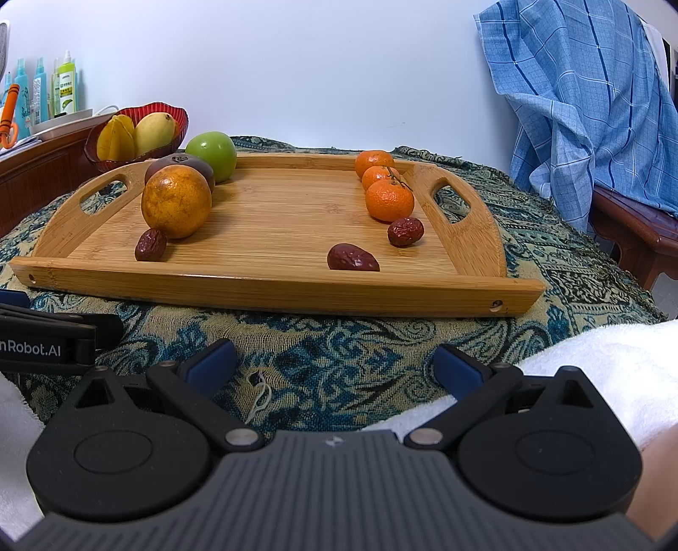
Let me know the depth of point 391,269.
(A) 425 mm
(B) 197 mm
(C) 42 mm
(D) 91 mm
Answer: (B) 197 mm
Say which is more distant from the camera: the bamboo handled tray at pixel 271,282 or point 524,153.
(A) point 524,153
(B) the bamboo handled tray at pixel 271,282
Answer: (A) point 524,153
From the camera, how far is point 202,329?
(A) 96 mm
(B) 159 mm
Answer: (B) 159 mm
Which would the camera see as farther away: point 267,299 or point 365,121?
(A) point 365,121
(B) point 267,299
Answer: (A) point 365,121
